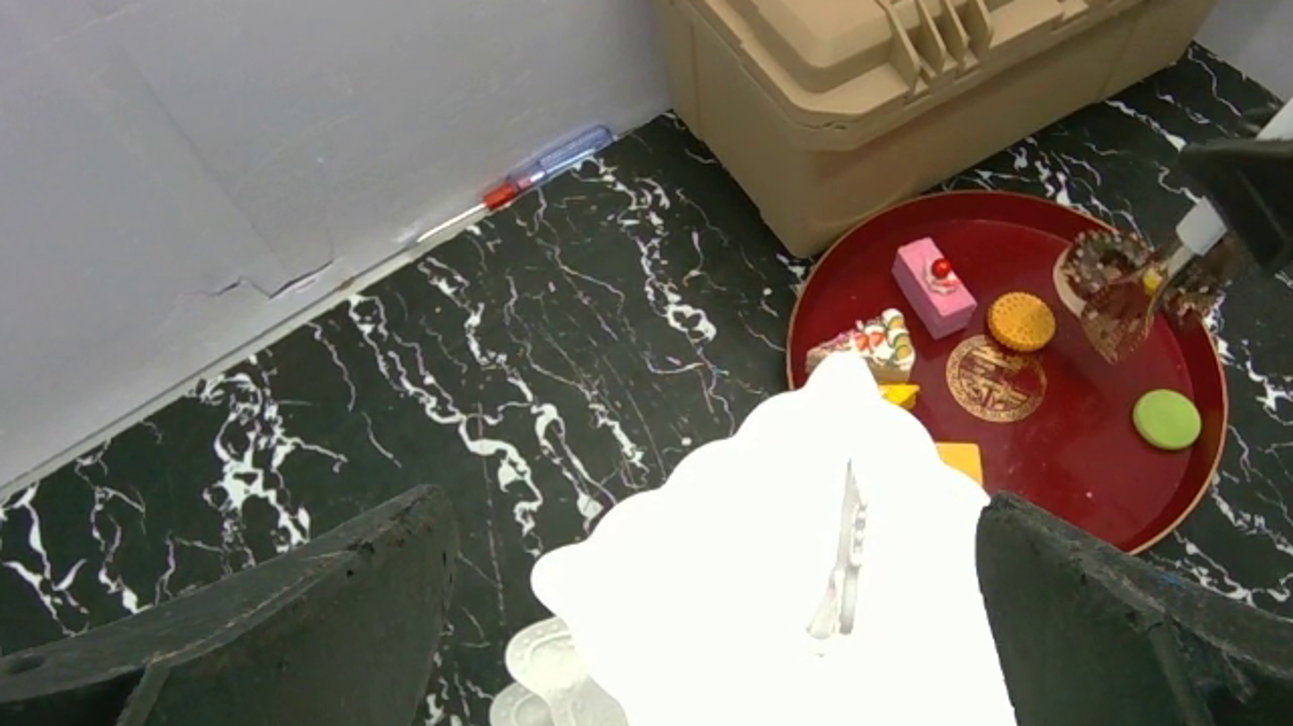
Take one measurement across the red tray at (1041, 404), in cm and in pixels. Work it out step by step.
Real size: about 30.2 cm
Edges: (834, 244), (1221, 450)
Size in pixels = sqrt((1221 - 834)^2 + (450 - 244)^2) = 438 px
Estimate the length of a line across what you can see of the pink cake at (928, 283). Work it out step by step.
Real size: about 7.3 cm
Edges: (903, 246), (961, 329)
Size in pixels = sqrt((961 - 903)^2 + (329 - 246)^2) = 101 px
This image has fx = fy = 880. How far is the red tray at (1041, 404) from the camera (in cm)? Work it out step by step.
Depth = focal length * real size / size in pixels = 880 * 30.2 / 438 = 60.7 cm
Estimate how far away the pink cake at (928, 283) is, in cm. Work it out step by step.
Depth = focal length * real size / size in pixels = 880 * 7.3 / 101 = 63.6 cm
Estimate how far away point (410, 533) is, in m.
0.129
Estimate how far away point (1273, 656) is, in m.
0.076
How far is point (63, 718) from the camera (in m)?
0.062
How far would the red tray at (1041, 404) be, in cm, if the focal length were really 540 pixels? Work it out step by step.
Depth = focal length * real size / size in pixels = 540 * 30.2 / 438 = 37.2 cm
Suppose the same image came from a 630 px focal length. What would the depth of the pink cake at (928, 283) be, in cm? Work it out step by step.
Depth = focal length * real size / size in pixels = 630 * 7.3 / 101 = 45.5 cm
